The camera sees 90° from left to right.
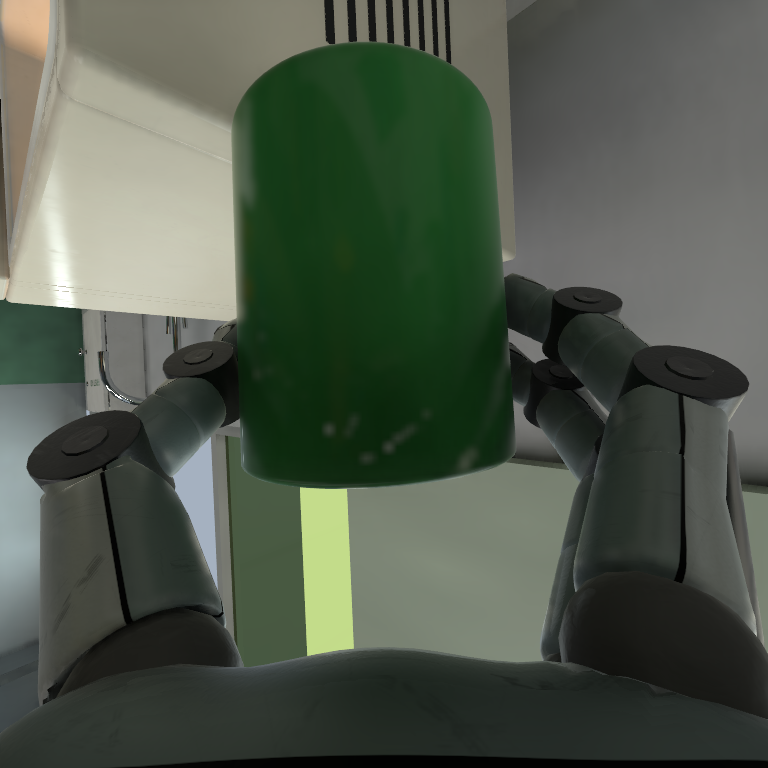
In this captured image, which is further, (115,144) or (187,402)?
(115,144)

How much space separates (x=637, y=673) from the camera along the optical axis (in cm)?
3.5

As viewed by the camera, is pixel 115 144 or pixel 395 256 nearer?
pixel 395 256

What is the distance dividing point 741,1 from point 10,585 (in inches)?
144.96

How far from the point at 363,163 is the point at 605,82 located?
52.6cm

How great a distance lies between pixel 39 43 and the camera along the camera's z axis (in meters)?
0.364

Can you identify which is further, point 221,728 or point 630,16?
point 630,16

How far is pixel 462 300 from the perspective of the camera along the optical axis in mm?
84

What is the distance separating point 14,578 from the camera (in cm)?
237.8

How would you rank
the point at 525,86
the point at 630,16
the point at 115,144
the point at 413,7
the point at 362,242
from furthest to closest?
the point at 525,86, the point at 630,16, the point at 413,7, the point at 115,144, the point at 362,242

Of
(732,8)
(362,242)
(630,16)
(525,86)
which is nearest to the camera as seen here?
(362,242)

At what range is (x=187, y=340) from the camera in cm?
132.6

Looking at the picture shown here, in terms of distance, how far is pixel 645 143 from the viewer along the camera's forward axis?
0.409 meters

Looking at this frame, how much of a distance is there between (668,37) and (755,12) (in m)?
0.066

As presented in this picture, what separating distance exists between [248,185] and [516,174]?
1.704ft

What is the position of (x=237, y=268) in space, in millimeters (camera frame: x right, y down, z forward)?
(-37, -29, 98)

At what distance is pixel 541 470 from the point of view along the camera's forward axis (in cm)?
46.7

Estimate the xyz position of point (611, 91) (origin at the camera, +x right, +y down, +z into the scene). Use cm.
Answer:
(25.5, -32.8, 42.9)

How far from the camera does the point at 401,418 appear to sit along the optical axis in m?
0.078

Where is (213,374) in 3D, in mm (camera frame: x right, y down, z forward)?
(-44, -2, 99)

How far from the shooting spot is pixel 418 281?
0.080m

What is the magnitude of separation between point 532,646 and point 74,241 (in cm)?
62.9

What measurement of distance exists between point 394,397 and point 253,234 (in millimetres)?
51
